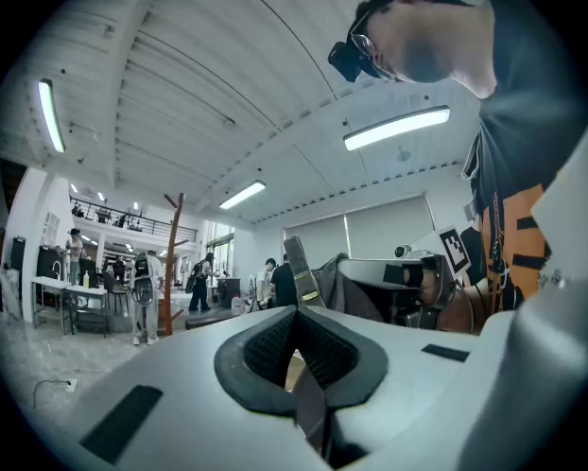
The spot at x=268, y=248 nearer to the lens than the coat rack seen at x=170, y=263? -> no
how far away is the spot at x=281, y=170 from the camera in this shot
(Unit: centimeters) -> 226.7 cm
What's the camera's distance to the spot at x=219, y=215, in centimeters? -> 362.7 cm
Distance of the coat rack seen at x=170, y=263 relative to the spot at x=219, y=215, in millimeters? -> 3385 mm
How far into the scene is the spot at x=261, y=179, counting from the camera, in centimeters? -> 246.5 cm
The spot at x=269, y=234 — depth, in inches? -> 162.7 in
